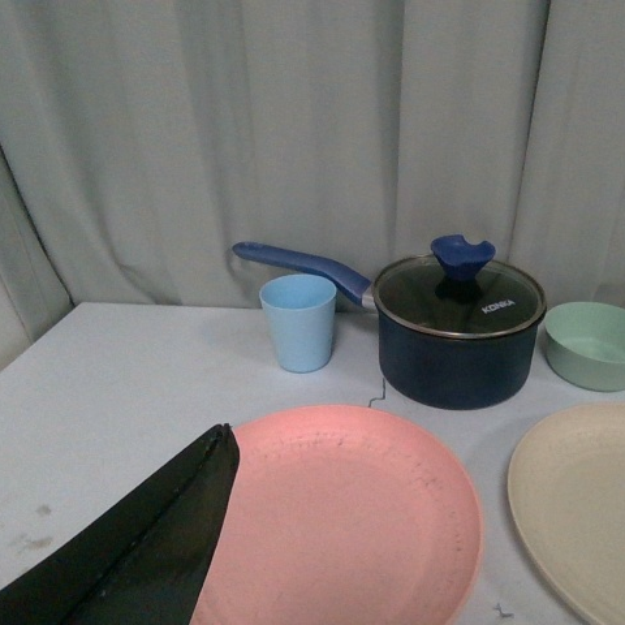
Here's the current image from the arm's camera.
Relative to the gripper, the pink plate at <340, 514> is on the left.
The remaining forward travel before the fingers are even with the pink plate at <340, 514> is 7.4 inches.
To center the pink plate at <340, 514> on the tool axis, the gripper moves 1.8 inches left and 10.0 inches down.
